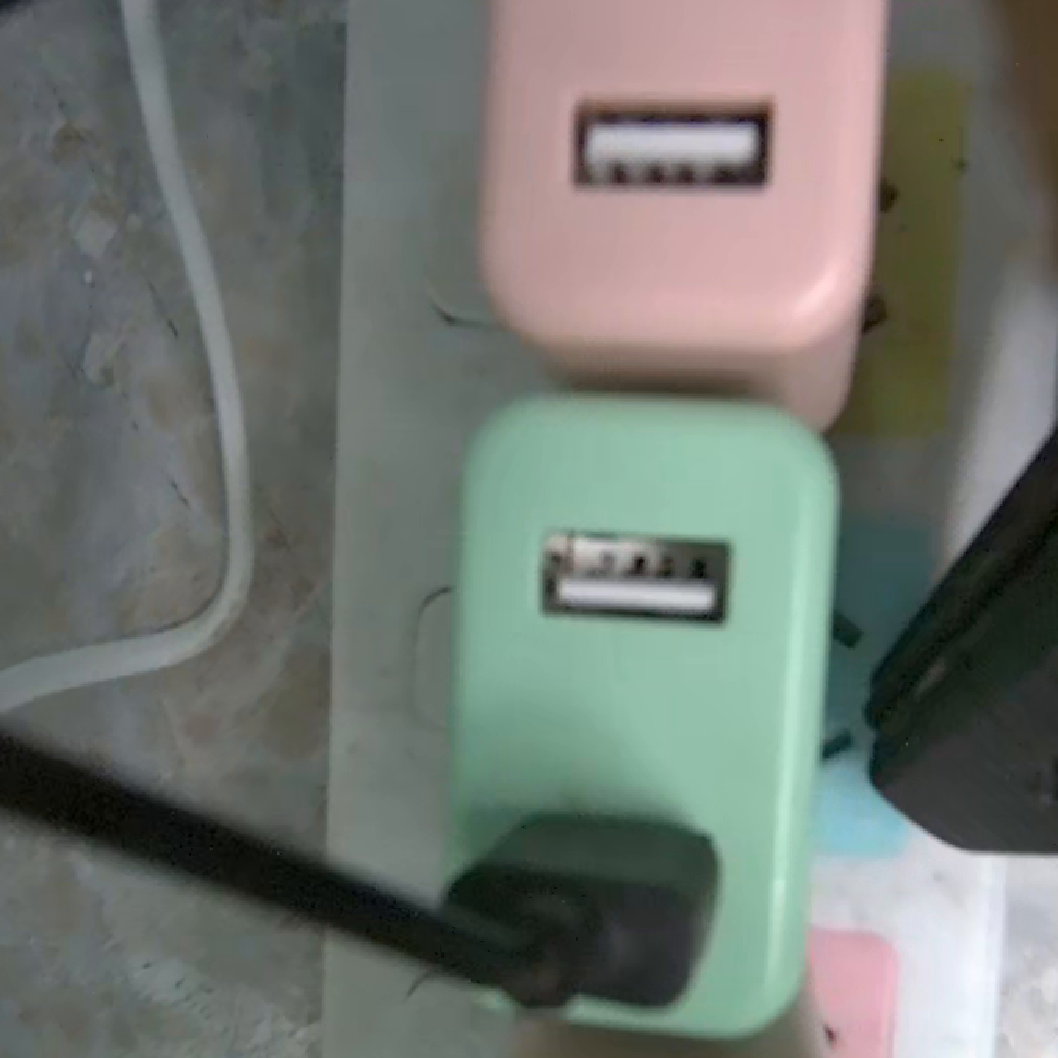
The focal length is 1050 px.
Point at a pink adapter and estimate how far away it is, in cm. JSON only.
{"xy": [683, 86], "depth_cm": 6.5}
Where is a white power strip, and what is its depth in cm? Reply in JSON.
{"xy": [377, 384], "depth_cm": 11.5}
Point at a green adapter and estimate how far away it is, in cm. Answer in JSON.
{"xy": [644, 705], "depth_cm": 6.9}
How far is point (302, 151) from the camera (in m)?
0.141
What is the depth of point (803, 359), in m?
0.068
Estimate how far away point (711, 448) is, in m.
0.067
